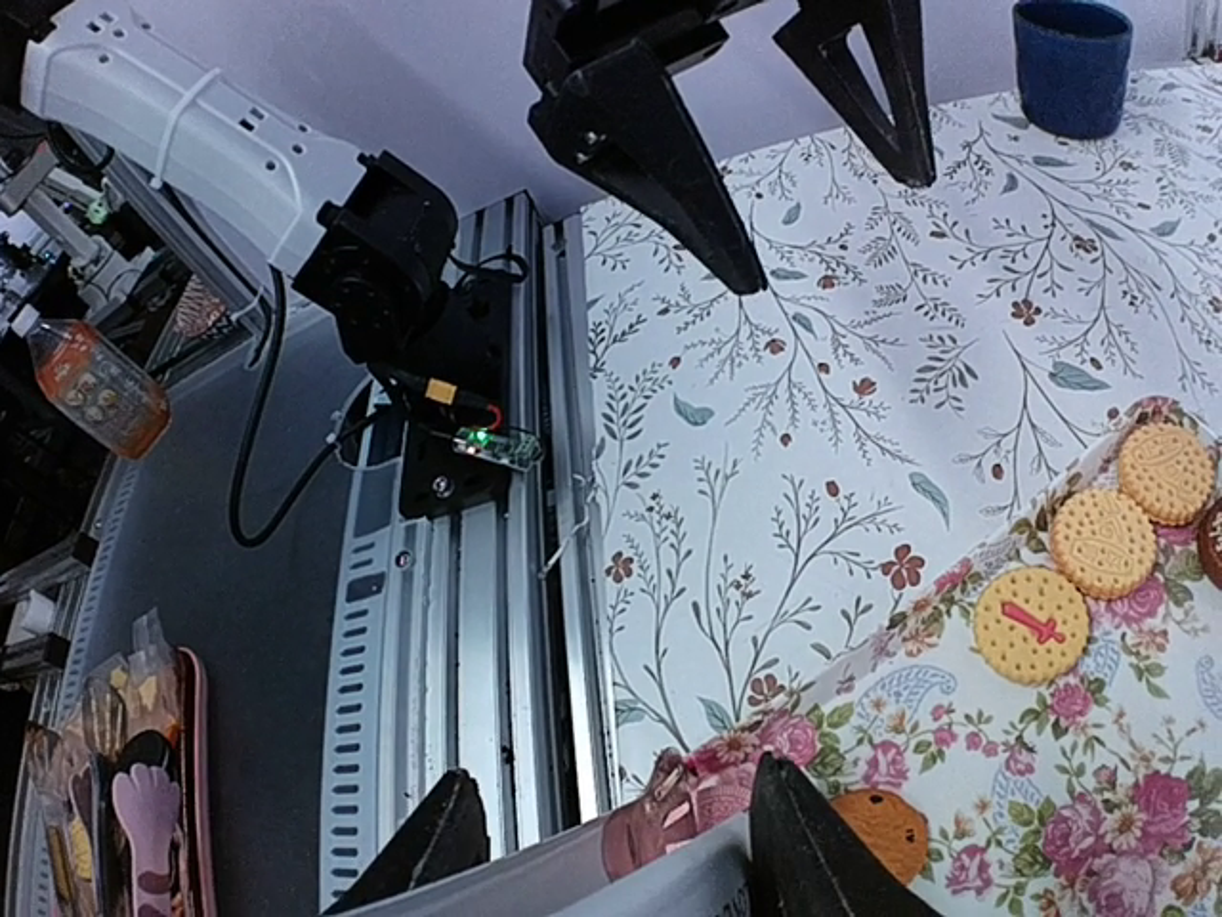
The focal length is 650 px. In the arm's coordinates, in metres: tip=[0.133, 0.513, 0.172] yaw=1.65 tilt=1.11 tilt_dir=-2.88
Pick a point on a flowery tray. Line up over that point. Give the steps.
Flowery tray: pixel (1066, 793)
Spot straight below the gripper: (768, 829)
Error right in the image ≈ 0.114 m
Error up in the image ≈ -0.010 m, after correcting for the viewing angle (in raw pixels, the point is above the landing spot)
Image right, in the arm's axes = (cos(yaw), sin(yaw)) = (cos(1.65), sin(1.65)) = (-0.079, 0.997)
Image up, in the arm's axes = (-sin(yaw), cos(yaw)) = (-0.997, -0.079)
Move = error right · image right + error up · image up = 0.114 · (-0.079, 0.997) + (-0.010) · (-0.997, -0.079) = (0.001, 0.114) m
Goal = tip + move = (0.133, 0.513) + (0.001, 0.114) = (0.134, 0.627) m
Length of the move = √(0.001² + 0.114²) = 0.114 m
Lined up to begin with (within 0.02 m)? 0.114 ≥ 0.02, so no
